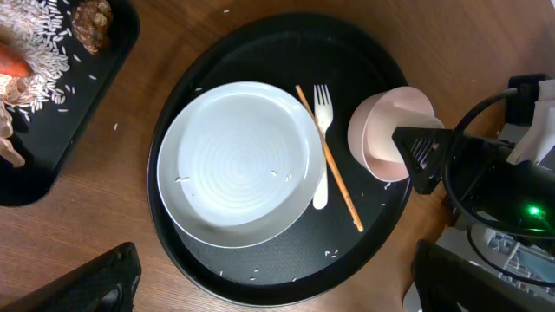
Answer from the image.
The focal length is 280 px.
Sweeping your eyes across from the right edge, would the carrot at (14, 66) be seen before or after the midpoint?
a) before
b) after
b
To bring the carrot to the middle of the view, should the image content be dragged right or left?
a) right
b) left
a
